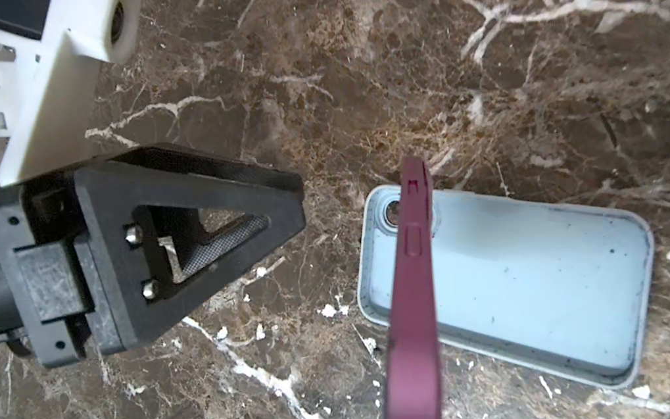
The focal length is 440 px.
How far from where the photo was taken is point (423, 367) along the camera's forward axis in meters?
0.062

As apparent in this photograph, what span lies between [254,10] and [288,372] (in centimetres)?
24.2

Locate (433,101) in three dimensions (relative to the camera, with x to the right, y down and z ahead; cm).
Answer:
(5.7, -5.8, 24.5)

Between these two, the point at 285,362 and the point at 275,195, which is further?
the point at 285,362

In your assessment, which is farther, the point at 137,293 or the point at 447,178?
the point at 447,178

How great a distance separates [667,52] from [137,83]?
1.349 ft

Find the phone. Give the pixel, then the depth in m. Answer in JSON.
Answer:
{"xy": [414, 316], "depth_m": 0.072}

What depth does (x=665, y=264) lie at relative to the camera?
0.171 metres

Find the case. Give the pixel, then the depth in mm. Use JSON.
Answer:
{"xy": [534, 281], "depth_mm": 205}

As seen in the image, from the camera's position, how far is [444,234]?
0.236 m

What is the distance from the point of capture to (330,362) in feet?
0.931

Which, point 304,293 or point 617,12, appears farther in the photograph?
point 304,293

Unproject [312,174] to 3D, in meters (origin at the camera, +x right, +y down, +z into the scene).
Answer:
(-0.012, -0.022, 0.298)

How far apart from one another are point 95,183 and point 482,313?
0.579 feet

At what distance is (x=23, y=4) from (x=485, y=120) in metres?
0.200

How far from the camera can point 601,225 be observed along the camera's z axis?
0.614 feet

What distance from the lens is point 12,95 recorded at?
205 mm

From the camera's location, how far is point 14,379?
554 millimetres

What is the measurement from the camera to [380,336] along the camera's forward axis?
10.29 inches
